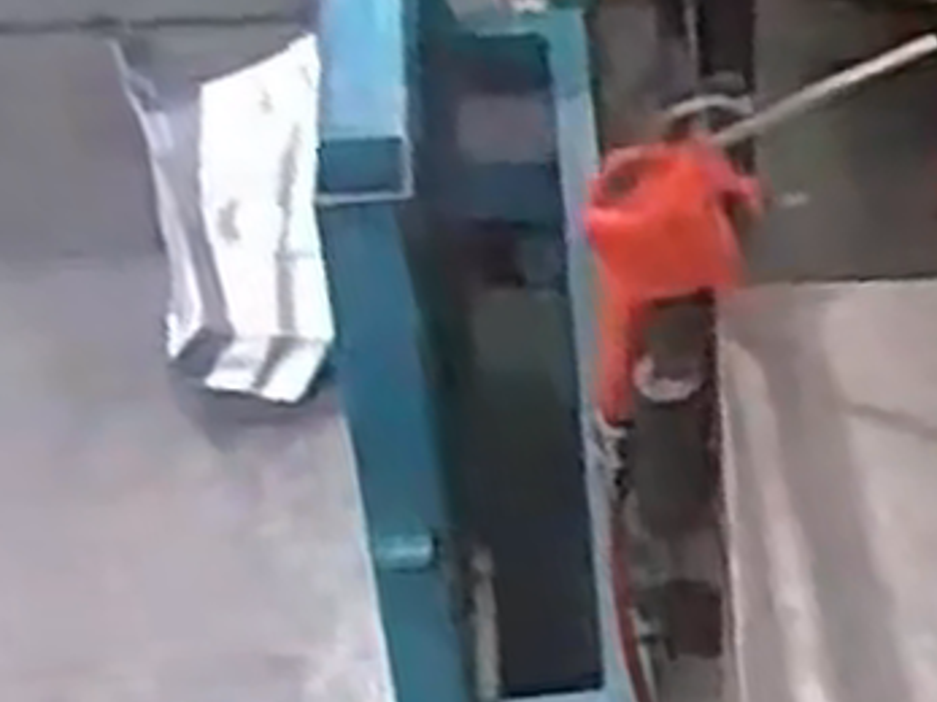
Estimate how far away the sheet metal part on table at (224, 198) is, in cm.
125.6
